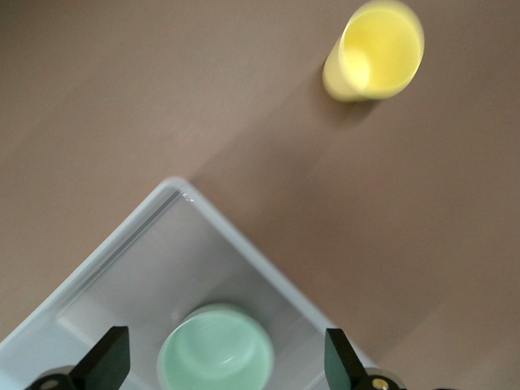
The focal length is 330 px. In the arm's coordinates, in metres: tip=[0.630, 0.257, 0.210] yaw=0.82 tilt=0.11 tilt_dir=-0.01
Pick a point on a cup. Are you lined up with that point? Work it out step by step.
Cup: at (372, 61)
Going straight down, the gripper lands at: (226, 230)
Gap right in the picture ~ 0.164 m
Gap up in the picture ~ 0.182 m
Picture right, in the arm's axes = (cos(yaw), sin(yaw)) = (cos(0.82), sin(0.82)) = (0.682, 0.731)
Picture up, in the arm's axes = (-sin(yaw), cos(yaw)) = (-0.731, 0.682)
Move = gap right * picture right + gap up * picture up = 0.164 * (0.682, 0.731) + 0.182 * (-0.731, 0.682) = (-0.021, 0.244) m
Target = tip + move = (0.630, 0.257) + (-0.021, 0.244) = (0.609, 0.501) m
Length of the move = sqrt((-0.021)**2 + 0.244**2) = 0.245 m
Lined up (within 0.02 m)? 0.245 >= 0.02, so no
